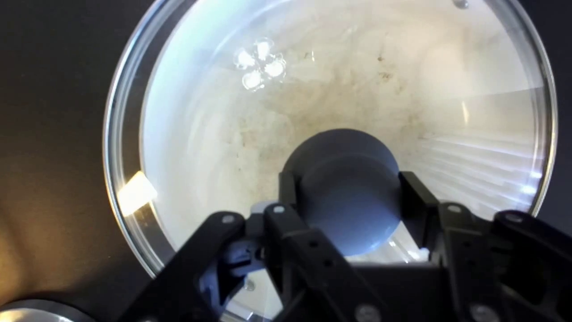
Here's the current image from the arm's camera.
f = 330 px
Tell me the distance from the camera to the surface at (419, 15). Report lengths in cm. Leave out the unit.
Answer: 25.3
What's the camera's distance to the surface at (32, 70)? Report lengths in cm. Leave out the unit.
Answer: 28.7
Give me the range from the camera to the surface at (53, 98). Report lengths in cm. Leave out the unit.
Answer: 29.2
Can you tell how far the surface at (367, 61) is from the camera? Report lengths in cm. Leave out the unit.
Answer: 26.9
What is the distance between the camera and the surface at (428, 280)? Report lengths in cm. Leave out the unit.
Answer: 9.1
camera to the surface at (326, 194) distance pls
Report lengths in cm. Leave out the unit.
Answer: 15.3
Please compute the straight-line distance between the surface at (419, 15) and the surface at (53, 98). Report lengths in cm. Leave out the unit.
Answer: 31.7
